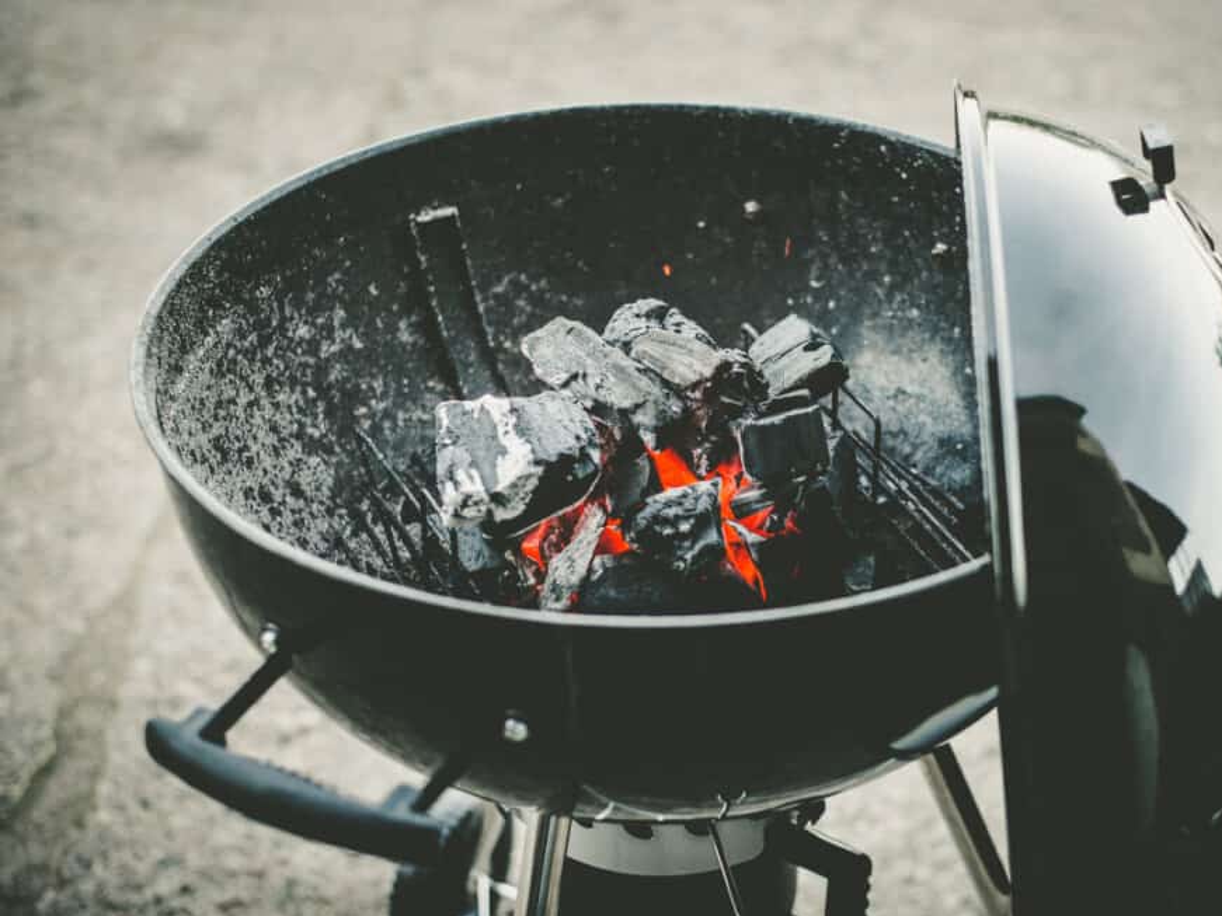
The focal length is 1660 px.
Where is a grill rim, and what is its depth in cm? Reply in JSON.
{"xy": [438, 598], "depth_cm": 83.5}
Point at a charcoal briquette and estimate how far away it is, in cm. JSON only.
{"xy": [512, 459], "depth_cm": 106.7}
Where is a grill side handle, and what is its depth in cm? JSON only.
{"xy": [292, 789], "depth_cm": 89.9}
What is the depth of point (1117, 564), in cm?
83.3
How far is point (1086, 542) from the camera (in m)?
0.825
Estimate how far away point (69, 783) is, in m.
1.543
